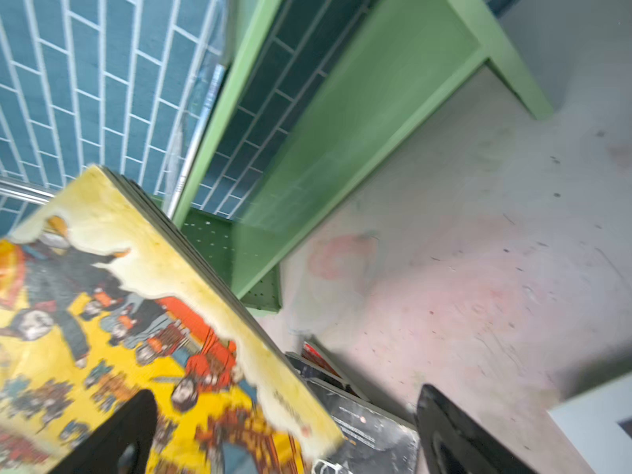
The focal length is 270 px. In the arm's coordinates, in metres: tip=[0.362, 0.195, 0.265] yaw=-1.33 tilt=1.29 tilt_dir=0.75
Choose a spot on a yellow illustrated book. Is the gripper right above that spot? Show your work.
Yellow illustrated book: at (60, 328)
Going straight down, the gripper lands at: (563, 408)
Gap right in the image ≈ -0.087 m
Gap up in the image ≈ 0.030 m
Image right, in the arm's axes = (cos(yaw), sin(yaw)) = (cos(-1.33), sin(-1.33)) = (0.238, -0.971)
Image up, in the arm's axes = (-sin(yaw), cos(yaw)) = (0.971, 0.238)
Move = gap right × image right + gap up × image up = -0.087 × (0.238, -0.971) + 0.030 × (0.971, 0.238) = (0.008, 0.092) m
Target = tip + move = (0.362, 0.195) + (0.008, 0.092) = (0.370, 0.287) m
Length of the move = √(0.008² + 0.092²) = 0.092 m
Lined up (within 0.02 m)? 0.092 ≥ 0.02, so no
